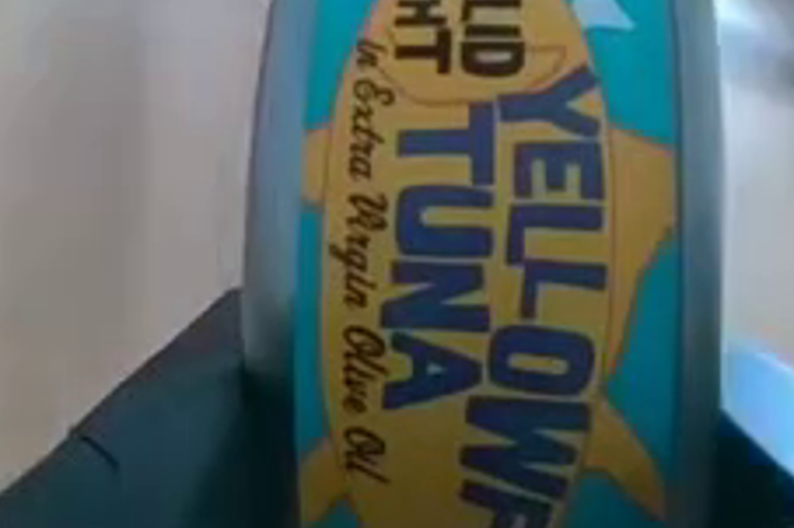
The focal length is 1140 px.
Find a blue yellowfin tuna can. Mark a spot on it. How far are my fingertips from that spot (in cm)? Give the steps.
Where the fingertips would meet: at (459, 338), depth ≈ 10.9 cm
Blue yellowfin tuna can: at (487, 264), depth ≈ 7.7 cm
Ahead = object depth - fingertip depth = 7.7 - 10.9 = -3.2 cm
Right of the fingertips ≈ -0.1 cm
Down from the fingertips ≈ -1.0 cm
Total distance = √(ahead² + right² + down²) = √((-3.2)² + (-0.1)² + (-1.0)²) = 3.4 cm
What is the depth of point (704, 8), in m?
0.082
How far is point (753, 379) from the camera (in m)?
0.084
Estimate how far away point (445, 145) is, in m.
0.079
